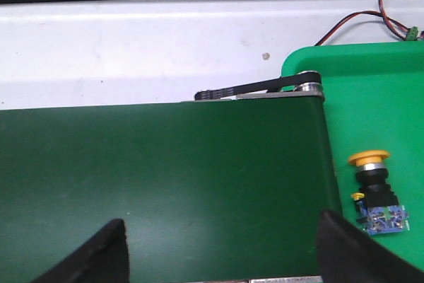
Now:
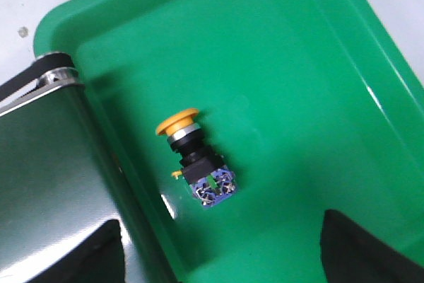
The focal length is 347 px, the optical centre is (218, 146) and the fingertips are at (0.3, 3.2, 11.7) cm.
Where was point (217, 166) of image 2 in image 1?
[394, 203]
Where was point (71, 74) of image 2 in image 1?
[321, 89]
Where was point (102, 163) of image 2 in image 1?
[325, 162]
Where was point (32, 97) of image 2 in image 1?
[289, 95]
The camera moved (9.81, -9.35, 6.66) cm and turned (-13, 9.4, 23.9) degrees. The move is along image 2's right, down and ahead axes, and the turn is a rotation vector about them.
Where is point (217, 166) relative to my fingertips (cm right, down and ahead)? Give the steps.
In image 1: (394, 203)
Lens distortion: small
With the camera's turn undone = (394, 203) rotated by (13, -9.4, -23.9) degrees = (322, 64)
Shift in x = 322 - 217 = 105 px
Pixels from centre = 322 - 218 = 104 px
Depth = (focal length * move right - pixels from centre * move ahead) / shift = (347 * 9.81 - 104 * 6.66) / 105 = (3404.07 - 692.64) / 105 = 2711.43 / 105 = 25.8 cm
Right of the camera = (x - centre x) * depth / focal length = (217 - 218) * 25.8 / 347 = -0.1 cm
Down from the camera = (y - centre y) * depth / focal length = (166 - 146) * 25.8 / 347 = 1.5 cm
From the fingertips = (right, down, depth) - fingertips = (-0.1, 1.5, 25.8) - (0.3, 3.2, 11.7) = (-0.4, -1.7, 14.1) cm
If I closed now, would that point be between the fingertips? no
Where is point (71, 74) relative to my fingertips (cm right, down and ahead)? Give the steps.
In image 1: (321, 89)
Lens distortion: small
With the camera's turn undone = (321, 89) rotated by (13, -9.4, -23.9) degrees = (218, -19)
Shift in x = 218 - 71 = 147 px
Pixels from centre = 218 - 218 = 0 px
Depth = (focal length * move right - pixels from centre * move ahead) / shift = (347 * 9.81 - 0 * 6.66) / 147 = (3404.07 - 0) / 147 = 3404.07 / 147 = 23.2 cm
Right of the camera = (x - centre x) * depth / focal length = (71 - 218) * 23.2 / 347 = -9.8 cm
Down from the camera = (y - centre y) * depth / focal length = (74 - 146) * 23.2 / 347 = -4.8 cm
From the fingertips = (right, down, depth) - fingertips = (-9.8, -4.8, 23.2) - (0.3, 3.2, 11.7) = (-10.1, -8.0, 11.5) cm
If I closed now, would that point be between the fingertips? no
